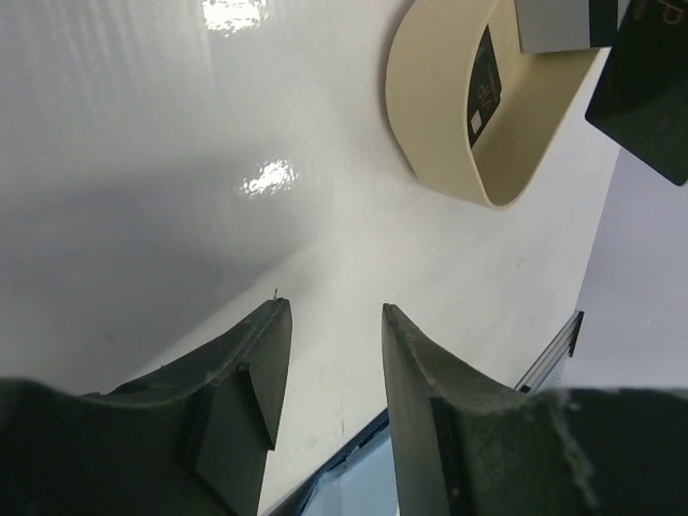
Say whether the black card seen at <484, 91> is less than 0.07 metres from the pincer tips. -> No.
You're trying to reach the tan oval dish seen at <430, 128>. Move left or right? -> I'd say right.
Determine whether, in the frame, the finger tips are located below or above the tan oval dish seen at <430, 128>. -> In the frame, the finger tips are below the tan oval dish seen at <430, 128>.
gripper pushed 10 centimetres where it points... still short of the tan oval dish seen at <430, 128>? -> No.
